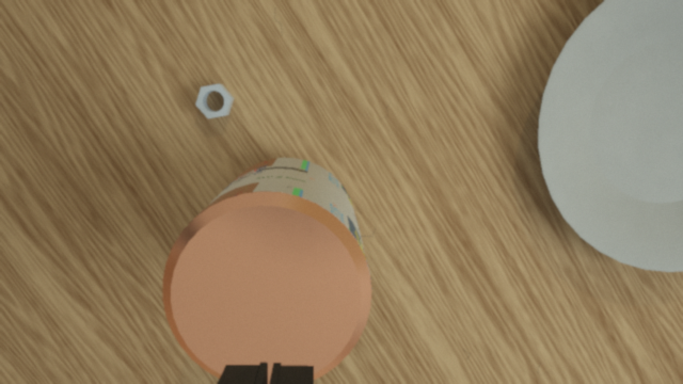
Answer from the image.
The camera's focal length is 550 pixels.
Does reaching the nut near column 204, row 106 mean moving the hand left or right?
left
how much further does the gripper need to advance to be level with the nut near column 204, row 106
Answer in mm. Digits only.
188
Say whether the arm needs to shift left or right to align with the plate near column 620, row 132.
right
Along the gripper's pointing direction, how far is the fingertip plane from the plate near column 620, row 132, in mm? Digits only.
194
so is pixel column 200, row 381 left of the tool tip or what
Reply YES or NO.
YES
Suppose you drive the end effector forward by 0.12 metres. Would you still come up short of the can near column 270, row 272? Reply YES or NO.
NO
